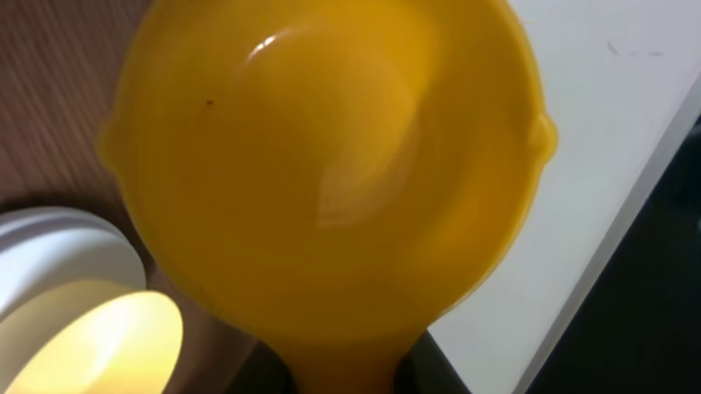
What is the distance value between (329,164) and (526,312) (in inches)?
22.60

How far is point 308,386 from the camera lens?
0.074m

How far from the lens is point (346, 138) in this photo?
0.088 meters

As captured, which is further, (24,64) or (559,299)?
(559,299)

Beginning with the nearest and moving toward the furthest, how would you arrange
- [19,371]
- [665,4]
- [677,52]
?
[19,371] → [665,4] → [677,52]

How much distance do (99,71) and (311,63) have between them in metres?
0.252

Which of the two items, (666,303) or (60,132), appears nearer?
(60,132)

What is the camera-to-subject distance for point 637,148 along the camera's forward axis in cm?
37.7

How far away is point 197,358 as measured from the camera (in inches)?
19.36

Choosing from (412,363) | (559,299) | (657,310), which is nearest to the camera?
(412,363)

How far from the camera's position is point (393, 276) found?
0.086 metres

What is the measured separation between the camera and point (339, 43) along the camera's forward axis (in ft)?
0.268

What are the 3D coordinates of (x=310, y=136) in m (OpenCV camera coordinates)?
(-0.008, -0.012, 0.086)

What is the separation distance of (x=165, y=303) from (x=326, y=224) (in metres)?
0.229

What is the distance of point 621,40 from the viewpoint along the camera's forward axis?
0.317 metres

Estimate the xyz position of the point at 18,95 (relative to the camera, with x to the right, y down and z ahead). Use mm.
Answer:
(-185, -56, 237)

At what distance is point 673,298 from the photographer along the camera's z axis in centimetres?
109.9

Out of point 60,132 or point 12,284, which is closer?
point 12,284

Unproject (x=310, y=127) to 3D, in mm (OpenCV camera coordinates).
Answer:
(-8, -14, 86)

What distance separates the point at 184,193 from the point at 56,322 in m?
0.194

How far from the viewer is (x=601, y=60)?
332 mm

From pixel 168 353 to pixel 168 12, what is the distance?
279 millimetres
